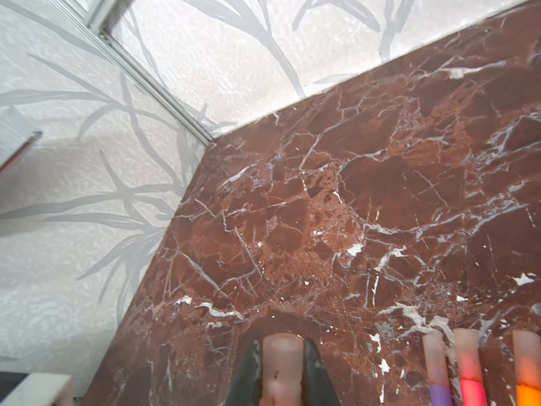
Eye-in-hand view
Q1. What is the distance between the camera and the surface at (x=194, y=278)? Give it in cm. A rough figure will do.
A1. 50 centimeters, roughly.

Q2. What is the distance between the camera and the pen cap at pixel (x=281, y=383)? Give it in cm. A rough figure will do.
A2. 7 centimeters, roughly.

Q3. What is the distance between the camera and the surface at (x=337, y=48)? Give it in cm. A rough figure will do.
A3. 53 centimeters, roughly.

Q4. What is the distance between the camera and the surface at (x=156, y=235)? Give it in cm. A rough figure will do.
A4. 74 centimeters, roughly.

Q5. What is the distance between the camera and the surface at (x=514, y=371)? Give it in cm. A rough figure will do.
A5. 19 centimeters, roughly.

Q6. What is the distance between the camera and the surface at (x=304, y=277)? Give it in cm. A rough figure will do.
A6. 35 centimeters, roughly.

